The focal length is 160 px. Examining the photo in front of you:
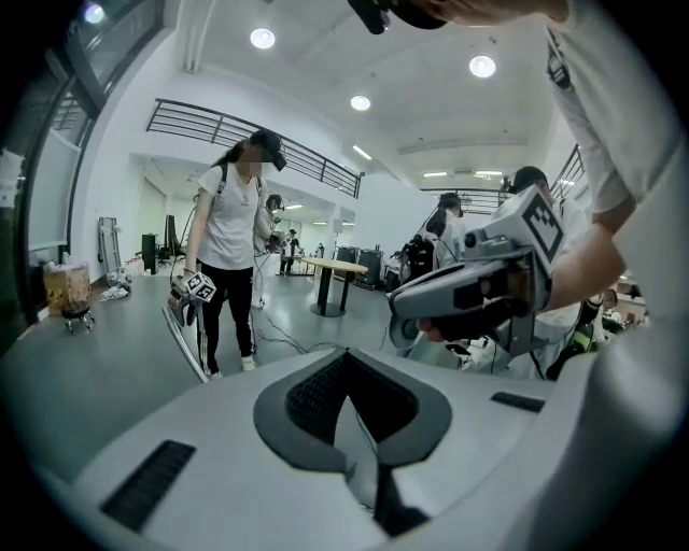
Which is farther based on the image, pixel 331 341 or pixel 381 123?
pixel 381 123

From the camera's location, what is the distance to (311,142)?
4.128 meters

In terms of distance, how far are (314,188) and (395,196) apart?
2.492m

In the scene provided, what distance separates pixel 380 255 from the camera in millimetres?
4618

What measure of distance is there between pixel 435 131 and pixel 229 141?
21.844 ft

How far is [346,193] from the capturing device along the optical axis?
217.59 inches

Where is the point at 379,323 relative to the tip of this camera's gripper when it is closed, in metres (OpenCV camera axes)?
(0.514, 0.752, 2.298)

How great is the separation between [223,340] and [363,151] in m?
7.529

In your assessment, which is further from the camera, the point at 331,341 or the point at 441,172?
the point at 441,172

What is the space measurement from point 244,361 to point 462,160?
378.86 inches

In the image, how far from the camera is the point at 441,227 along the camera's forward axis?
1127 millimetres

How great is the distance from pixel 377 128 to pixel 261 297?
6693 mm

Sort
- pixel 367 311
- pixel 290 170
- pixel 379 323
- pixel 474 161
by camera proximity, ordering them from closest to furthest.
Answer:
pixel 379 323 < pixel 367 311 < pixel 290 170 < pixel 474 161

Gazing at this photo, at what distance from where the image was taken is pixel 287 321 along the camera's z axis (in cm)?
204.4

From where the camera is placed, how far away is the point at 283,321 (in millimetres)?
2009

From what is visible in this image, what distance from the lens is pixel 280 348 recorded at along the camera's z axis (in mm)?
1455

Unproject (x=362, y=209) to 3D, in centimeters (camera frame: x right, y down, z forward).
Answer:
(58.6, -217.3, 547.4)

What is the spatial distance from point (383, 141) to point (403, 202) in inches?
133.76

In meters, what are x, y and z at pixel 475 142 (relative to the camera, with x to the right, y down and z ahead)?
(5.098, -5.068, 4.342)

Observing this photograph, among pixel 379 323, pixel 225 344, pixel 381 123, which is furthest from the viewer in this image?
pixel 381 123

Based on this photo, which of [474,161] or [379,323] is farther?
[474,161]

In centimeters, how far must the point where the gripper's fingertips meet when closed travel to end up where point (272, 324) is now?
207.5

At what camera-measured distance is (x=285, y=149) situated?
3.629 metres

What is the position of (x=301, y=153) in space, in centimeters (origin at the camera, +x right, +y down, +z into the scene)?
(-124.2, -337.2, 397.2)

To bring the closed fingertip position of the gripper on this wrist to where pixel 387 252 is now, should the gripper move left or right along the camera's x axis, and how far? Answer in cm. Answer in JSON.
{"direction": "right", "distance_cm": 123.6}

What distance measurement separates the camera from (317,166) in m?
4.446

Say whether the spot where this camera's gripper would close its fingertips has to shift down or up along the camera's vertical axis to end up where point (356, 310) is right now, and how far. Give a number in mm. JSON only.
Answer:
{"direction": "down", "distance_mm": 644}
